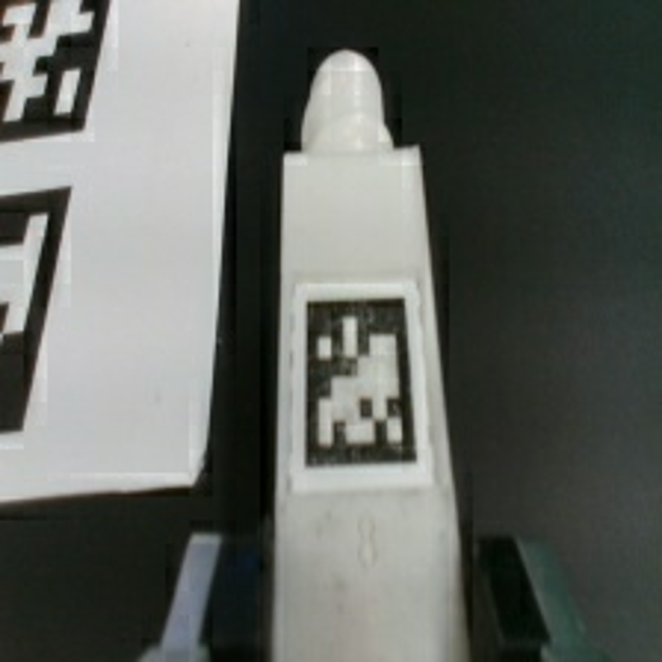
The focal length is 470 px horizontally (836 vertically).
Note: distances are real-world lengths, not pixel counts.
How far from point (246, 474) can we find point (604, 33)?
0.140 meters

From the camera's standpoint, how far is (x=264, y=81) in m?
0.159

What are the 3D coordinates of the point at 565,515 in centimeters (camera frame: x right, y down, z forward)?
(5.2, 2.4, 10.5)

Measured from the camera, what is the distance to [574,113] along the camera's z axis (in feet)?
0.474

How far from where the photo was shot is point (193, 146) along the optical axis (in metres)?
0.151

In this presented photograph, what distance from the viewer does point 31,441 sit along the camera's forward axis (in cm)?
12.1

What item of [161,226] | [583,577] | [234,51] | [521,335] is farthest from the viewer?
[234,51]

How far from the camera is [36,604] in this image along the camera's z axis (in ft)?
0.351

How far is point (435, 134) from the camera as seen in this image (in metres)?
0.146

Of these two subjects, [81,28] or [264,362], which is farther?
[81,28]

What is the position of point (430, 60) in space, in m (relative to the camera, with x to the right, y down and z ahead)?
(0.032, -0.050, 0.157)

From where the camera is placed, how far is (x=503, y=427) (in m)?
0.113

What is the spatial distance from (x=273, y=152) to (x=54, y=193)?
0.070 meters

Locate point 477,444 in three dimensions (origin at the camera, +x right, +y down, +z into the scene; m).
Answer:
(0.034, 0.016, 0.112)

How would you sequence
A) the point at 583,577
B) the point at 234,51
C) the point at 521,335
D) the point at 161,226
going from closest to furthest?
the point at 583,577 → the point at 521,335 → the point at 161,226 → the point at 234,51

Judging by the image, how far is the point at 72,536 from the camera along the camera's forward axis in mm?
112

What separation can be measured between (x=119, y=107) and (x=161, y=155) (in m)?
0.022

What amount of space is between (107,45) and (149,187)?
0.048 metres

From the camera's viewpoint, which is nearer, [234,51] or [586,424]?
[586,424]

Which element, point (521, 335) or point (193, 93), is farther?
point (193, 93)

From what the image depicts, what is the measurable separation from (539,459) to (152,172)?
0.122 metres

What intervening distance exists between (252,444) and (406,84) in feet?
0.277

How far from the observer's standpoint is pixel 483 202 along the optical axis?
13.6 cm
